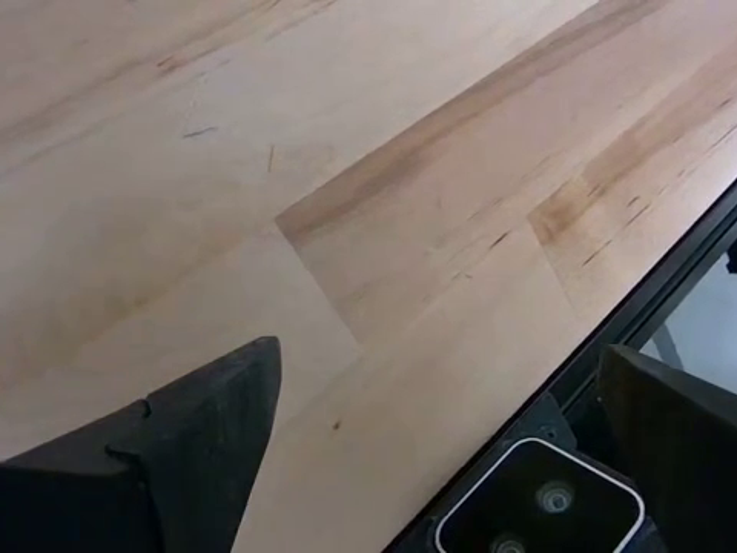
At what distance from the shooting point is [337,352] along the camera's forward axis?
5.25 inches

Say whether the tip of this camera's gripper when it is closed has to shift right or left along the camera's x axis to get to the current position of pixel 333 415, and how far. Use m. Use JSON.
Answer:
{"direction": "left", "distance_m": 0.027}

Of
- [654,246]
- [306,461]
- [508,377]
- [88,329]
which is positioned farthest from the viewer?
[654,246]

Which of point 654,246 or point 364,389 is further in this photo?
point 654,246

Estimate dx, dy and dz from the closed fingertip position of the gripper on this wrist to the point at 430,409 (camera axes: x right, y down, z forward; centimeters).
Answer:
(0.1, 1.9, 3.7)

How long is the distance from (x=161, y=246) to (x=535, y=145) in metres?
0.115

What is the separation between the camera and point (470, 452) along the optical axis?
0.499ft

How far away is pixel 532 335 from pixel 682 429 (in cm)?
8.4

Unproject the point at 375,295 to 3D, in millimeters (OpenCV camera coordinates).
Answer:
(2, 5, 137)

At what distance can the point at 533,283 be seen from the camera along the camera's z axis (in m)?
0.160

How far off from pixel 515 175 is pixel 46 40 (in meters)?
0.123

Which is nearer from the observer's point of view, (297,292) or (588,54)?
(297,292)

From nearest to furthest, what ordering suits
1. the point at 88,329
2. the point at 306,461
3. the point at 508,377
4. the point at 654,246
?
1. the point at 88,329
2. the point at 306,461
3. the point at 508,377
4. the point at 654,246

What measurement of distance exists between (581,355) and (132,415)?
0.145 metres

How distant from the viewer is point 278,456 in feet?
0.420

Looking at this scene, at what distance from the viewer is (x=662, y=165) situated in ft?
0.600

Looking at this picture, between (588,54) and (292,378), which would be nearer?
(292,378)

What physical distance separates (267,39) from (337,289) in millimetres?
64

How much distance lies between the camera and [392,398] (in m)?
0.141

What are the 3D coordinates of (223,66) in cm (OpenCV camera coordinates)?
(-3.4, -4.9, 11.9)

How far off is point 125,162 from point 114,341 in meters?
0.039

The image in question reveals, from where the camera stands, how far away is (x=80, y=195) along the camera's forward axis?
0.108 metres

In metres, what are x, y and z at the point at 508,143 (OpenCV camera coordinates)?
(0.044, -0.042, 0.153)

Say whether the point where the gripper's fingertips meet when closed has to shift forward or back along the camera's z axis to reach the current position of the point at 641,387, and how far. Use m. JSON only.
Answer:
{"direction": "back", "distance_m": 0.021}

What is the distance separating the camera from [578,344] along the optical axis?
16.8 centimetres

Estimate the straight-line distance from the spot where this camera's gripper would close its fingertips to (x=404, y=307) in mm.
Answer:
35

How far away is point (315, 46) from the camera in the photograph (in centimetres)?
12.8
